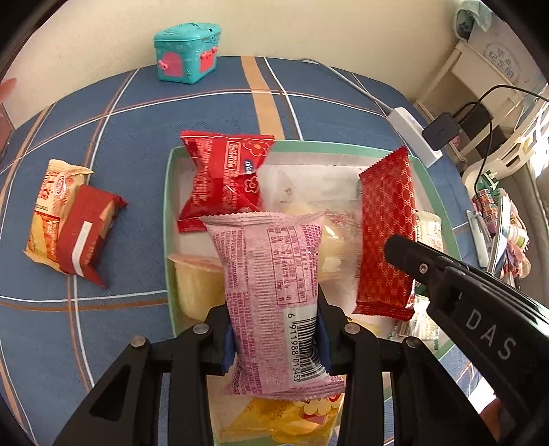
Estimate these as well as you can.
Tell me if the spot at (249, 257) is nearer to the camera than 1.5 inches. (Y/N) N
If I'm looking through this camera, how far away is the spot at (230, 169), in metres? It's about 0.129 metres away.
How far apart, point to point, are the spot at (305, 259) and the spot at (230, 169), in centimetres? I get 7.6 centimetres.
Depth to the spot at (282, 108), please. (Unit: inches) Estimated at 9.0 inches.
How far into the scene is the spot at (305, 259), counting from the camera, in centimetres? Depth: 9.5 centimetres.
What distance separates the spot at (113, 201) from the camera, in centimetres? I'd estimate 13.3 centimetres.
